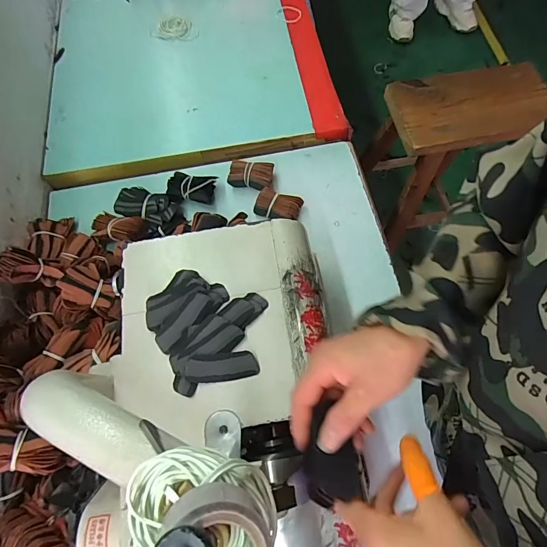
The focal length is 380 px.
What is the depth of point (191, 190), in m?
0.604
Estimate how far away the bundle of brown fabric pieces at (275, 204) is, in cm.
60.9
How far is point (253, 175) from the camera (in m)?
0.618
